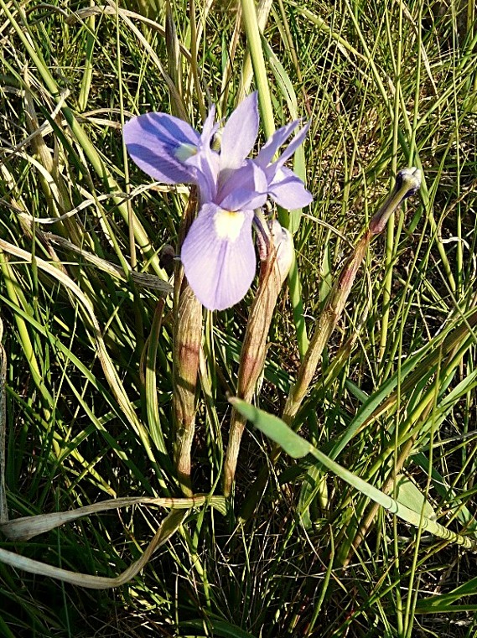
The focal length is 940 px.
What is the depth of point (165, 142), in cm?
17.7
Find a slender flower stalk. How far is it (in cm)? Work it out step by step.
Position in the image: (334, 316)
Opposite edges: (241, 517), (404, 170)
Apparent span = √((404 − 241)² + (517 − 170)²) = 383 px
Physical span ≈ 8.0 cm
Depth = focal length × physical span / apparent span = 940 × 8.0 / 383 = 19.6 cm
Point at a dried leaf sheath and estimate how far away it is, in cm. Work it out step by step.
Position in the image: (185, 362)
Opposite edges: (185, 493), (193, 189)
Apparent span = √((193 − 185)² + (493 − 189)²) = 304 px
Physical span ≈ 6.4 cm
Depth = focal length × physical span / apparent span = 940 × 6.4 / 304 = 19.8 cm
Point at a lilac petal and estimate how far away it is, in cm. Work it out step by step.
Position in the image: (220, 256)
Opposite edges: (218, 309), (220, 208)
Apparent span = √((220 − 218)² + (309 − 208)²) = 101 px
Physical span ≈ 1.8 cm
Depth = focal length × physical span / apparent span = 940 × 1.8 / 101 = 16.8 cm
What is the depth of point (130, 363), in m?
0.242
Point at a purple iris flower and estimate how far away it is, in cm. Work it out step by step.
Position in the image: (219, 190)
Opposite edges: (210, 110), (242, 296)
Apparent span = √((242 − 210)² + (296 − 110)²) = 189 px
Physical span ≈ 3.4 cm
Depth = focal length × physical span / apparent span = 940 × 3.4 / 189 = 16.9 cm
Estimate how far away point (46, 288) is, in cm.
25.6
